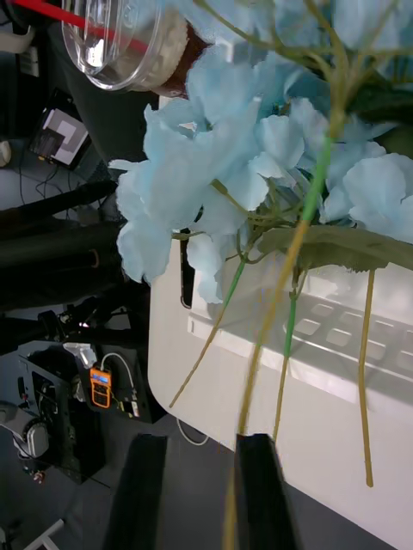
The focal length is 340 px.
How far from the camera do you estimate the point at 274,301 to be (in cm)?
30.6

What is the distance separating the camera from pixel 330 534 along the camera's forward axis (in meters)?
1.23

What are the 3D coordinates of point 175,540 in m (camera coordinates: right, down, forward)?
(-0.159, 1.438, 1.799)

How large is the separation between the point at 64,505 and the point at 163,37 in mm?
3089

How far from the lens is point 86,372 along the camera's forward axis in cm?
165.9

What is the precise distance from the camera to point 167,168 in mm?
141

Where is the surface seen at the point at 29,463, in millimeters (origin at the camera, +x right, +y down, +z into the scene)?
(-1048, 1132, 1999)

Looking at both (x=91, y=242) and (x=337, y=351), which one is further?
(x=91, y=242)

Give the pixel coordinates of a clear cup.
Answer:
[129,43]

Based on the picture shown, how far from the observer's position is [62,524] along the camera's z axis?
2544 mm

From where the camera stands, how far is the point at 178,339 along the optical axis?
0.47 meters

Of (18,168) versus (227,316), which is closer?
(227,316)

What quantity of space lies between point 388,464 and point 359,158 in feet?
1.00

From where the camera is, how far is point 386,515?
340 millimetres

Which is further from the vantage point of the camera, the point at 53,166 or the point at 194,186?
the point at 53,166

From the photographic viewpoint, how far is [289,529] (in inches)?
2.95

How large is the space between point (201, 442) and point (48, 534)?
200.1cm

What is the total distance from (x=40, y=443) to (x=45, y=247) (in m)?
1.89
